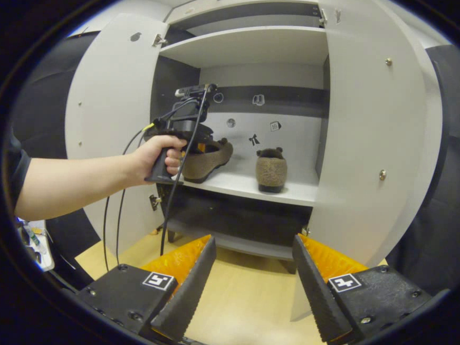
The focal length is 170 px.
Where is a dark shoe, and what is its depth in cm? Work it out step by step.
Pixel: (271, 162)
Endpoints: (256, 170), (286, 170)
Size in pixels = 286 - 256 = 30 px
Actual size: about 6.9 cm
Distance = focal length * actual size / size in pixels = 170 * 6.9 / 30 = 39.1 cm
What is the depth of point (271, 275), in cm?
43.5
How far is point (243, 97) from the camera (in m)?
0.579
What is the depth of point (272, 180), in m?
0.366
